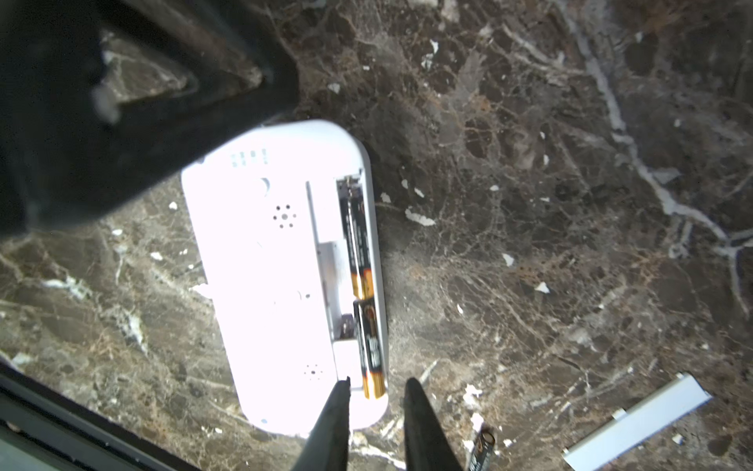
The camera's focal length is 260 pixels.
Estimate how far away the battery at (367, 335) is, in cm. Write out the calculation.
Real size: about 4.4 cm
Endpoints: (362, 300), (376, 398)
Size in the image = sqrt((376 - 362)^2 + (398 - 300)^2) = 99 px
Distance = focal length * real size / size in the image = 260 * 4.4 / 99 = 11.6 cm
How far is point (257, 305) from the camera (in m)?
0.118
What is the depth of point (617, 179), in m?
0.144
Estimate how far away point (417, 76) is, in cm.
13.6
